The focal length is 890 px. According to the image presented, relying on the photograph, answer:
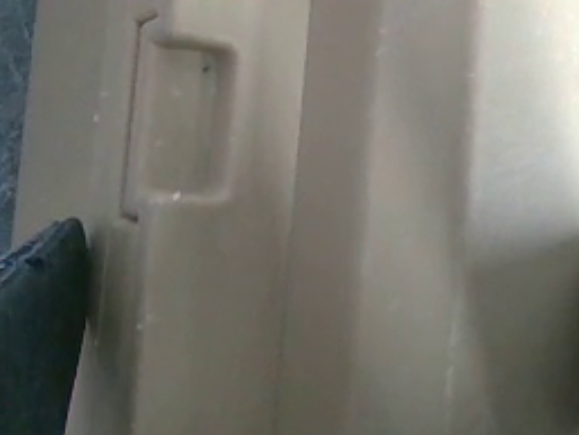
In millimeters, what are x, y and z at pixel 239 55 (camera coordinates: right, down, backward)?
(-8, -25, -136)

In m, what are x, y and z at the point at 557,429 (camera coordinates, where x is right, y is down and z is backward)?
(0.041, 0.032, -0.135)

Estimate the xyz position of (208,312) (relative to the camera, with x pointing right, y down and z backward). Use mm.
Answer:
(-12, 14, -136)

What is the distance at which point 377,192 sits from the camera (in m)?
0.126

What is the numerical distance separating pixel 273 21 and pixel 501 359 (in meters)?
0.062

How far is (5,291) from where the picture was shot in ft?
0.380

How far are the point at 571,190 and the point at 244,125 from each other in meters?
0.051

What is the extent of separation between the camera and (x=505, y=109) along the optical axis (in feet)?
0.414

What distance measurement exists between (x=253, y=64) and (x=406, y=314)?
45 millimetres

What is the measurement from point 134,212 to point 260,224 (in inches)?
0.76

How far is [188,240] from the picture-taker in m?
0.134

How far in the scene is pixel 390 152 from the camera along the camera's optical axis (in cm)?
12.5

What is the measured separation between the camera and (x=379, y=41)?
0.126 metres

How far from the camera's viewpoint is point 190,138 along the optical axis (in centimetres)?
13.7

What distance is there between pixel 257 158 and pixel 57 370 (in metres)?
0.043

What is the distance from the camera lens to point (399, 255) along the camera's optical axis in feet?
0.410

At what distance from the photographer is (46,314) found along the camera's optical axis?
0.129m

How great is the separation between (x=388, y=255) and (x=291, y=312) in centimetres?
2.2
